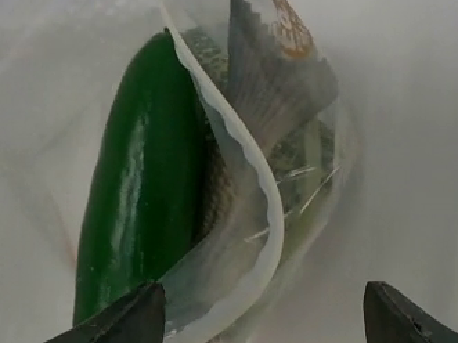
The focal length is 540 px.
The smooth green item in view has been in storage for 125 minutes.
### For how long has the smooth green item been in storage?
It has been in storage for 125 minutes.

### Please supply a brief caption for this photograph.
Cucumber and fish tail in translucent plastic

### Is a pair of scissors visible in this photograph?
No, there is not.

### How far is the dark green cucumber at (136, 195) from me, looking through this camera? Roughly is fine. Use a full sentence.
The dark green cucumber at (136, 195) has a depth from the camera of 19 centimeters.

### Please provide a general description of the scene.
A dark green, cucumber-like object rests beside what appears to be a fish tail within translucent plastic. The surroundings are pale and plain. Two dark gripper tips are visible at the lower edge of the view.

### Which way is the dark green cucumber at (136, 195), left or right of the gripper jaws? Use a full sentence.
To center on the dark green cucumber at (136, 195), the arm must translate left.

